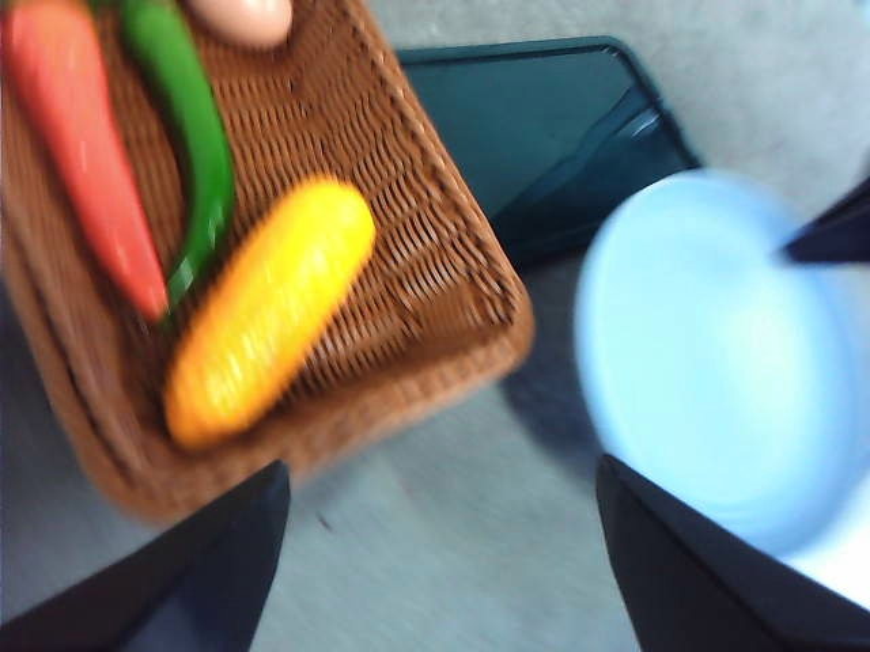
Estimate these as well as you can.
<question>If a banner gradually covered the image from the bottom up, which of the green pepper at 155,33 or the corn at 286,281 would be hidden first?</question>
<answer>the corn</answer>
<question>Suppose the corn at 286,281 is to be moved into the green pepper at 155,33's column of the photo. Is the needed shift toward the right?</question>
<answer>no</answer>
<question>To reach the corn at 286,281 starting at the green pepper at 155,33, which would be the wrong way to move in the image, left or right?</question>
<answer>left</answer>
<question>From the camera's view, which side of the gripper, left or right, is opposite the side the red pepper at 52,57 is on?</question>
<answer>right</answer>
